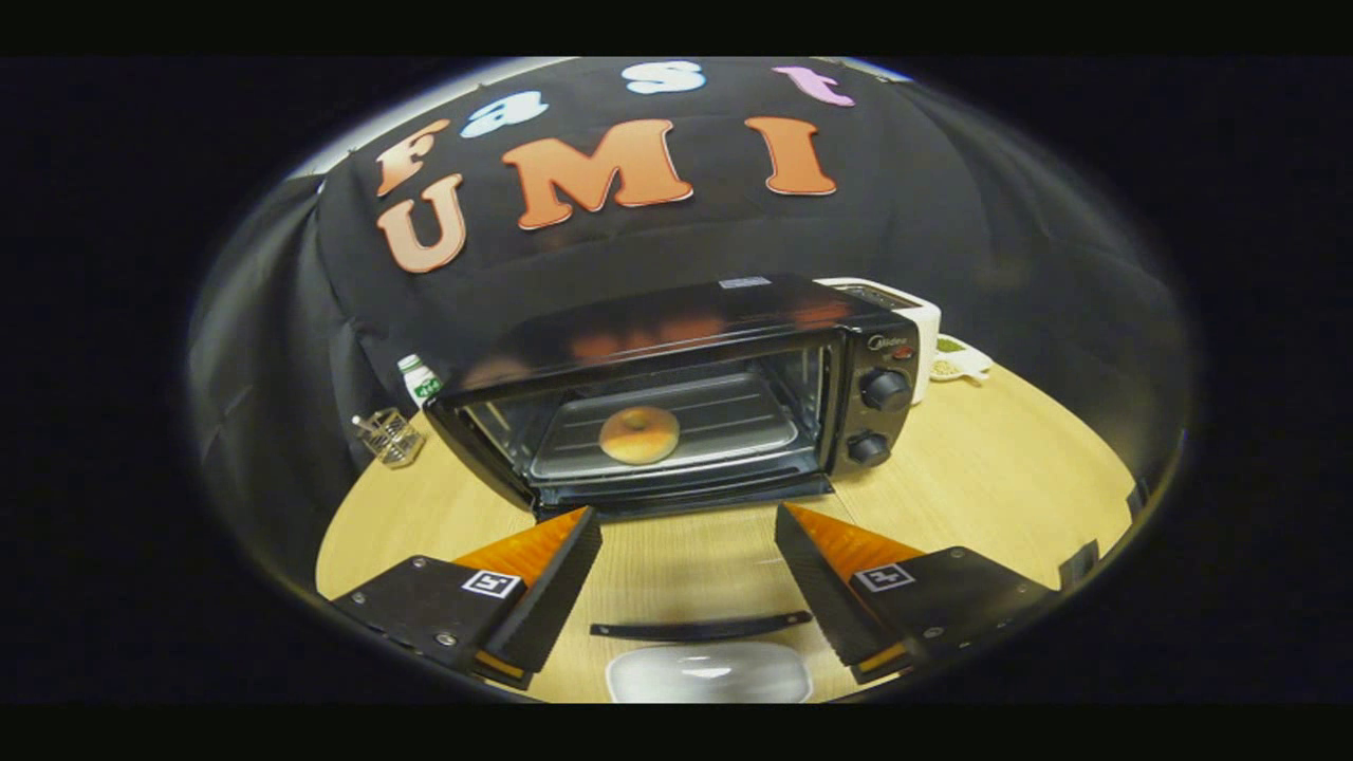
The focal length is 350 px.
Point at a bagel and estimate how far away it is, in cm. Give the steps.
Location: (638, 433)
Endpoints: (600, 432), (678, 439)
Apparent size = sqrt((678 - 600)**2 + (439 - 432)**2) = 78 px
Physical size ~ 6.9 cm
Distance = focal length * physical size / apparent size = 350 * 6.9 / 78 = 31.0 cm
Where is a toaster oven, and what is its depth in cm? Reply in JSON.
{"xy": [677, 391], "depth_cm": 39.7}
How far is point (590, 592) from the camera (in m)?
0.225
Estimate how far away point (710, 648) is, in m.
0.167
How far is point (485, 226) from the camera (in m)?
0.680
